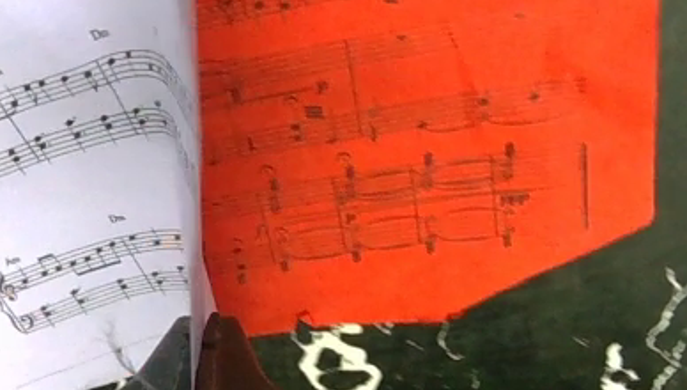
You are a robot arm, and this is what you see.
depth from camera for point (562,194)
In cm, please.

23 centimeters

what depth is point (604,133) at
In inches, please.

9 inches

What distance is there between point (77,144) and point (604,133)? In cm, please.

14 centimeters

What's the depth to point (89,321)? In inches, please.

9 inches

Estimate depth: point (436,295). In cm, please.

24 centimeters

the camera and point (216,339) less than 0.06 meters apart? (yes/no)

No

